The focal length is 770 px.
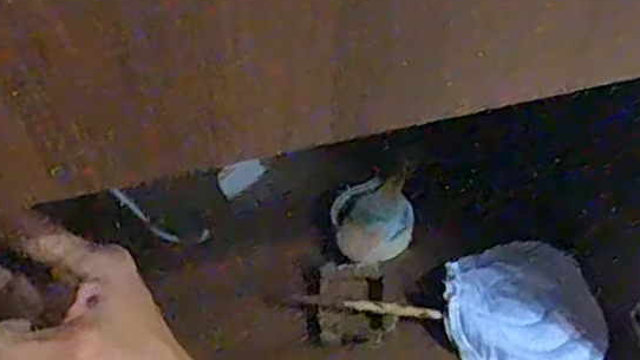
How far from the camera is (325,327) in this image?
753 millimetres

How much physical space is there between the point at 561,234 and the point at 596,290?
0.075m

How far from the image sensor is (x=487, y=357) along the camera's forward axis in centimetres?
70.0

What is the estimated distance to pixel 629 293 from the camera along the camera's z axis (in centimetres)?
75.0

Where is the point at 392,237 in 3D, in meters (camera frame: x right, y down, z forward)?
(0.075, 0.060, 0.787)

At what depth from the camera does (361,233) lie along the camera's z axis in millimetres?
779

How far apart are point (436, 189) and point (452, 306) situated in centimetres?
13.9

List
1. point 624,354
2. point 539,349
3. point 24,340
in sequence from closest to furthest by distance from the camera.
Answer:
point 24,340, point 539,349, point 624,354

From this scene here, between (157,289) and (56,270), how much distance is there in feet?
1.388

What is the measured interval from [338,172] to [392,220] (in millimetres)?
75

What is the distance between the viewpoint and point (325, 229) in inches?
30.44

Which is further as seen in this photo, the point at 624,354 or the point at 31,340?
the point at 624,354

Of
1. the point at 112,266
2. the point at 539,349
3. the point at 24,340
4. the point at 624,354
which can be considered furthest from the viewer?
the point at 624,354

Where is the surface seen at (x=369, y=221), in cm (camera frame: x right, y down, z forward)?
(5.0, 4.2, 78.1)

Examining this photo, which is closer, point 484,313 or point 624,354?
point 484,313

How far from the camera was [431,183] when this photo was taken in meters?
0.793

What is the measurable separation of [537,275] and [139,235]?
394 mm

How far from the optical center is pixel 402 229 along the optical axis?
0.790 metres

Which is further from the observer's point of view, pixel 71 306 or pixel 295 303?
pixel 295 303

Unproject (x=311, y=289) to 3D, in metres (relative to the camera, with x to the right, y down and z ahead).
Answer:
(-0.009, 0.110, 0.766)

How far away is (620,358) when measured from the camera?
2.631 ft

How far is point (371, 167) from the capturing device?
30.76 inches

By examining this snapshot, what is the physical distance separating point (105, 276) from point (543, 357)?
18.80 inches
